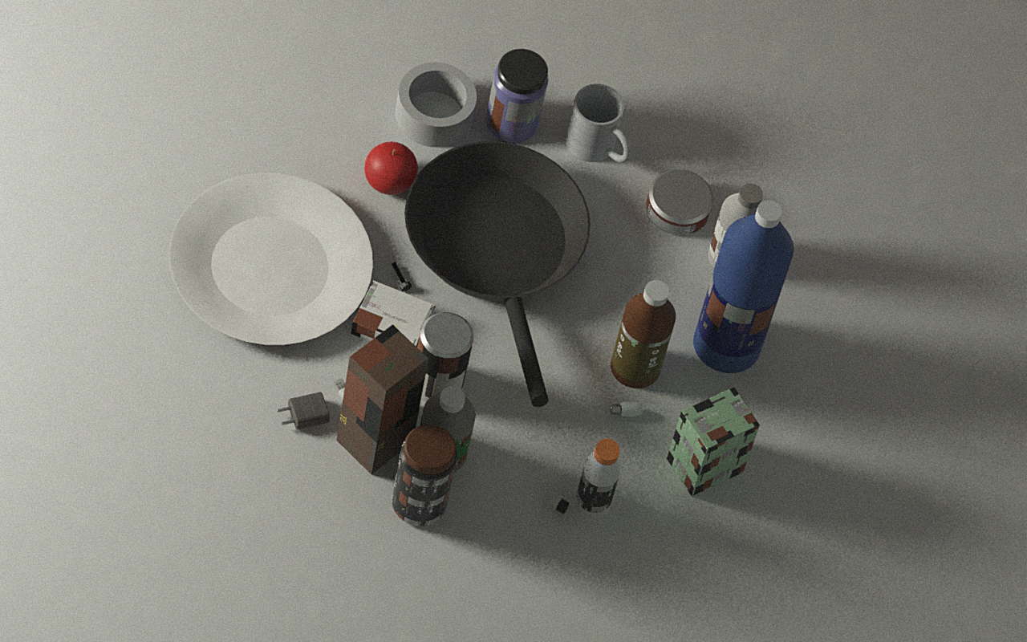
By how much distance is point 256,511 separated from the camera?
4.64 meters

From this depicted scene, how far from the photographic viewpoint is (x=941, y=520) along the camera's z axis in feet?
15.57

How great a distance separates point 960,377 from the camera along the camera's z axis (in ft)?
15.95

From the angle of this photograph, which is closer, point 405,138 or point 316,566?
point 316,566

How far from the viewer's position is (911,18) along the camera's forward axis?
16.917 ft

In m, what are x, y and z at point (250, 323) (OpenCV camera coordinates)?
(-0.331, 0.004, 4.764)

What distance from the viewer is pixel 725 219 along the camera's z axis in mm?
4818

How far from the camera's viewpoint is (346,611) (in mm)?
4578

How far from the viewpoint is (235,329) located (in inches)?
186.91

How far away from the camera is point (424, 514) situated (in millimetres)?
4621

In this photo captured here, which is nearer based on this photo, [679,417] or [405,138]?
[679,417]

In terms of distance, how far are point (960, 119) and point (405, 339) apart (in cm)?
94.4

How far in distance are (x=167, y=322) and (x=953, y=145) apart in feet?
3.57

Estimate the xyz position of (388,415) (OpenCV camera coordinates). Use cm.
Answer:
(-15.1, 11.4, 457.6)

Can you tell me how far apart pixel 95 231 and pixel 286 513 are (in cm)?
46.9

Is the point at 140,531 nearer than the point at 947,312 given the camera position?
Yes

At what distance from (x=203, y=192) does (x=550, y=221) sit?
17.76 inches
